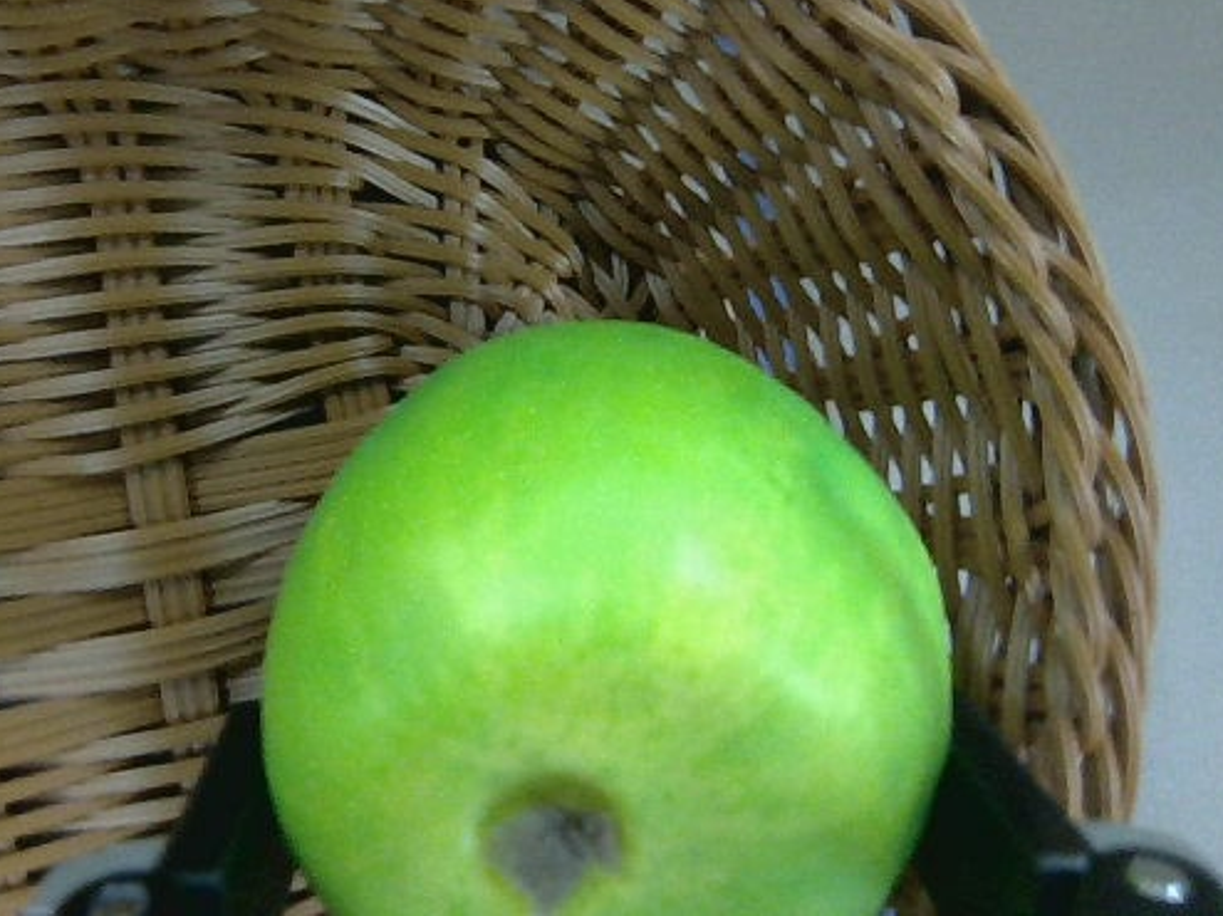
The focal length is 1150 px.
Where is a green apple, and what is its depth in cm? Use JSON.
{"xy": [610, 637], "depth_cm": 11.5}
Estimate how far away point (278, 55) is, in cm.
18.5
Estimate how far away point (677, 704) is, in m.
0.12
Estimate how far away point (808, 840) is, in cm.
11.9
